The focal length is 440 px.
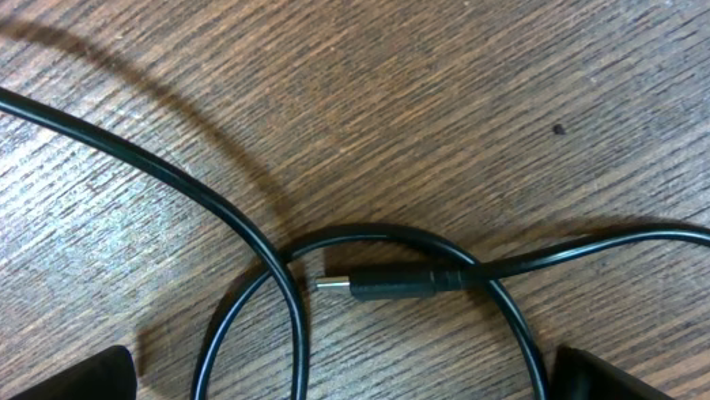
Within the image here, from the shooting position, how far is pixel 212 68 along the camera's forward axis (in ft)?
0.281

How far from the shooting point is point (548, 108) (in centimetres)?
8.5

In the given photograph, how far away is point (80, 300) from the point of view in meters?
0.098

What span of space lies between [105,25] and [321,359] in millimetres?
82

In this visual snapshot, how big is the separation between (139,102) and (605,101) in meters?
0.091

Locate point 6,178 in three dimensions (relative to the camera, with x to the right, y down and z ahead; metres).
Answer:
(-0.074, -0.004, 0.092)

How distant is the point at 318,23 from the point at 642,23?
59mm

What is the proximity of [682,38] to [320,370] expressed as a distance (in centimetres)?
9.8

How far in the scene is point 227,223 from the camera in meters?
0.087

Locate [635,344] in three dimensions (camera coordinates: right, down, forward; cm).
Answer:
(6.1, 3.1, 9.5)

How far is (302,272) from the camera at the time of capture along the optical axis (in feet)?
0.309

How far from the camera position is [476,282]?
89 mm

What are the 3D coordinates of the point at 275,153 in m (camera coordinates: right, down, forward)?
(-0.016, -0.009, 0.089)

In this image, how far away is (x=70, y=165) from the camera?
3.59 inches

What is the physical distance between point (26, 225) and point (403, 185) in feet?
0.269

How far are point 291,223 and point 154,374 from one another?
1.98 inches

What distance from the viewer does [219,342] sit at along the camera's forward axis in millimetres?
97

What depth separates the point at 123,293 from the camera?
0.319 ft
